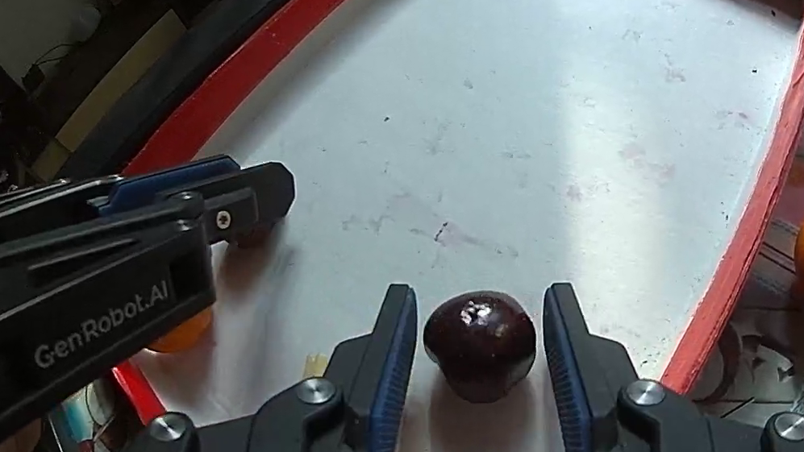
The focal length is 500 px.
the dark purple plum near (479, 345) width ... 0.024 m
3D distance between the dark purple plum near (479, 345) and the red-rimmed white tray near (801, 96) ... 0.113 m
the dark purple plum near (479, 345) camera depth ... 0.104 m
